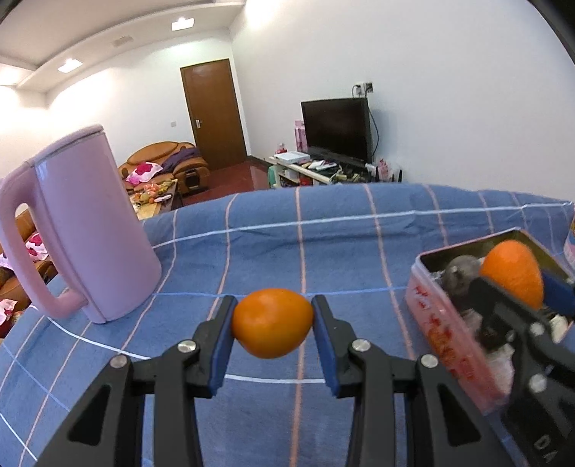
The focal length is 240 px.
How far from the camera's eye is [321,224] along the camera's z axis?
270mm

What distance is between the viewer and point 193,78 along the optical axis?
10.528 feet

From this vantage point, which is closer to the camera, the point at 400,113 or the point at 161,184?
the point at 400,113

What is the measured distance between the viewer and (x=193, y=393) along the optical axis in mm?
59

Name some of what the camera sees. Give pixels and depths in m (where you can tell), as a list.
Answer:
- tin [445,333]: 0.135 m
- cloth [319,241]: 0.266 m
- large orange [512,274]
- small smooth orange fruit [272,328]: 0.092 m
- tall pink kettle [86,230]: 0.173 m

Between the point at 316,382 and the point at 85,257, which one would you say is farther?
the point at 85,257

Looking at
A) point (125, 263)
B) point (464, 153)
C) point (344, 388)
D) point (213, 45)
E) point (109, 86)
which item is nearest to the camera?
point (344, 388)

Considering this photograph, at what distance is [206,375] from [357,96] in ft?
5.821

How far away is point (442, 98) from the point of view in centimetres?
88.7

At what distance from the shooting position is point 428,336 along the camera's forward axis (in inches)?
6.19

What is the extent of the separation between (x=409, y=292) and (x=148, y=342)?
10.19 inches

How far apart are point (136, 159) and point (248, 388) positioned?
3.871m

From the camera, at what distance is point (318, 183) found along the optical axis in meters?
1.797

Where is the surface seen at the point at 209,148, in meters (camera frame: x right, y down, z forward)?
(-1.391, -1.547, 3.877)

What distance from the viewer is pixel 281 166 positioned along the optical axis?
2240 millimetres

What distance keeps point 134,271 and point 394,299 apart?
0.290 meters

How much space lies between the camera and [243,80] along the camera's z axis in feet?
10.874

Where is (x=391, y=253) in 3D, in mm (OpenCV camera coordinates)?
(119, 22, 247)
